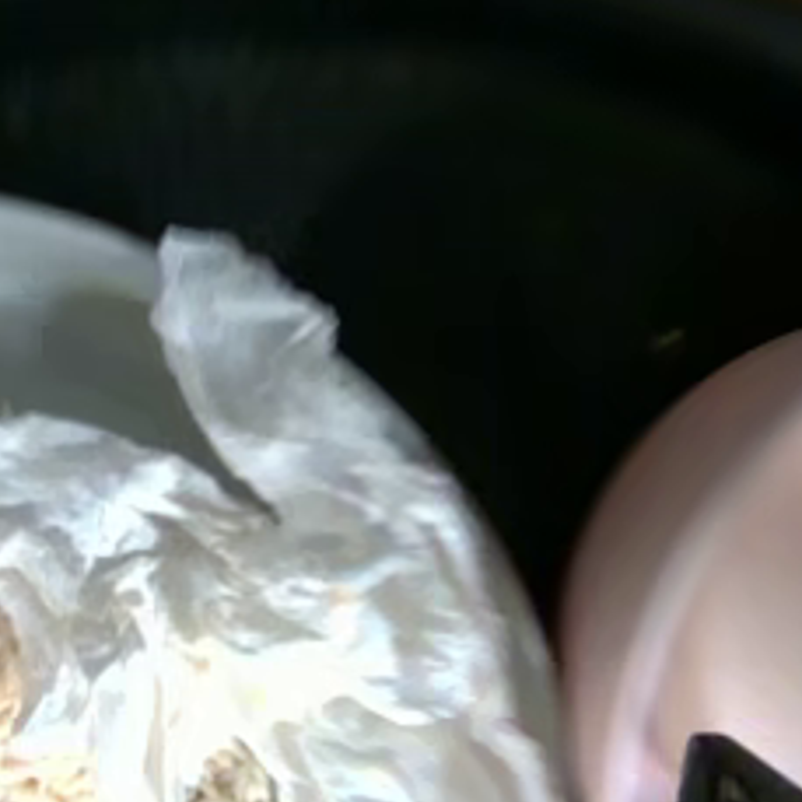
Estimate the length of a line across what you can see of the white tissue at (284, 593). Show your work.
Real size ≈ 6.2 cm
Edges: (76, 745), (444, 477)
Apparent size = √((444 - 76)² + (745 - 477)²) = 455 px
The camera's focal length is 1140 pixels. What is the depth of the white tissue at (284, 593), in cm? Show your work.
Depth = focal length × real size / apparent size = 1140 × 6.2 / 455 = 15.5 cm
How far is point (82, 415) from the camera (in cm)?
15.6
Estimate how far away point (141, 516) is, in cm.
15.6
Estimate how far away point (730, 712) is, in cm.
13.6
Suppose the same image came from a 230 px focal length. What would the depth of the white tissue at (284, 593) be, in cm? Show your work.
Depth = focal length × real size / apparent size = 230 × 6.2 / 455 = 3.1 cm
